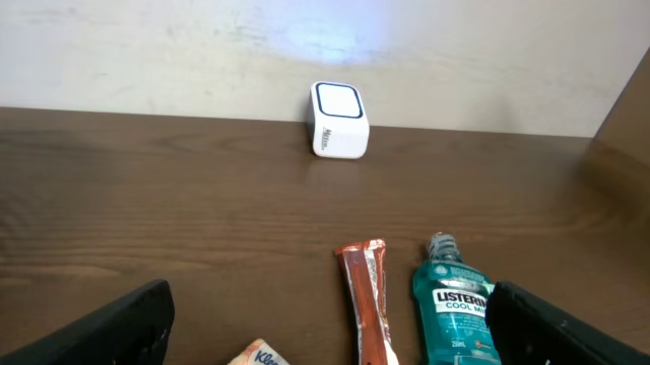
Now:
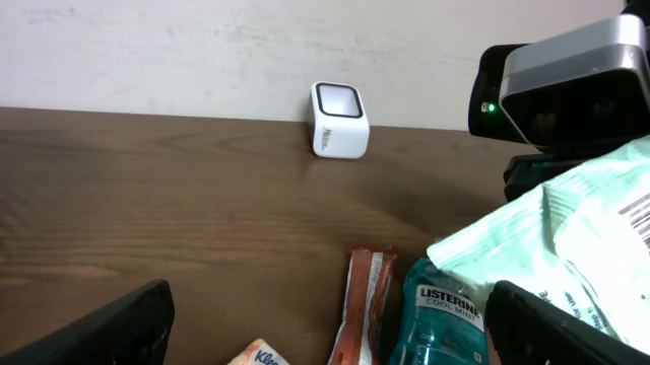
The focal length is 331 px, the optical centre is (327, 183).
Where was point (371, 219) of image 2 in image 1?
[371, 219]
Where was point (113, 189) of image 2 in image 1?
[112, 189]
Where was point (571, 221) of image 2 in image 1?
moved
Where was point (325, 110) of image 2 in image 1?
[325, 110]
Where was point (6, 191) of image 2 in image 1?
[5, 191]
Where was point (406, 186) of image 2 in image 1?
[406, 186]
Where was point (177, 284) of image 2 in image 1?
[177, 284]
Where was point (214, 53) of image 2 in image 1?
[214, 53]
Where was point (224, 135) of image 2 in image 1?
[224, 135]
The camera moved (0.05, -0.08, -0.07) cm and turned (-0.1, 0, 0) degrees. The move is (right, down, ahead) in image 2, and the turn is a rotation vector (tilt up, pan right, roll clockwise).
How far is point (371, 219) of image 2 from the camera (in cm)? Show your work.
In image 1: (371, 219)
Lens distortion: small
Corrected for the turn = (371, 219) rotated by (0.1, 0, 0) degrees = (371, 218)
Disparity in y = 218 − 219 = -1 px, too small to triangulate
Estimated depth ≈ 41.7 cm
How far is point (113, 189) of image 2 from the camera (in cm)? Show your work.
In image 1: (112, 189)
Lens distortion: small
Corrected for the turn = (112, 189) rotated by (0.1, 0, 0) degrees = (112, 188)
Disparity in x = 112 − 113 = -1 px, too small to triangulate
Estimated depth ≈ 37.5 cm
